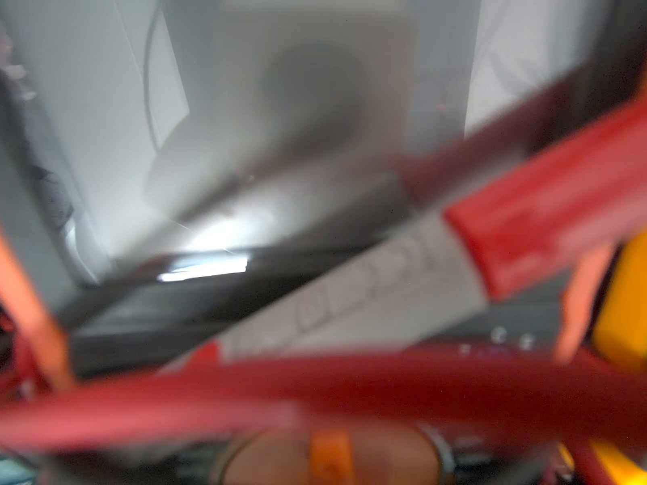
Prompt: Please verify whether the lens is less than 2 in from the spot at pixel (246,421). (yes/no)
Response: No.

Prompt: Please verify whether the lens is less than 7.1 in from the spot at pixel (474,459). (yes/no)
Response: Yes.

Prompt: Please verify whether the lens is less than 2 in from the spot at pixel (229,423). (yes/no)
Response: No.

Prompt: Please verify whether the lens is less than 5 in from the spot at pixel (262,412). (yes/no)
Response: Yes.

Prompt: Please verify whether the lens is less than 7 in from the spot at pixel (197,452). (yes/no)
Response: Yes.

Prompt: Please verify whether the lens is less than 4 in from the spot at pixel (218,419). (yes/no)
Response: Yes.

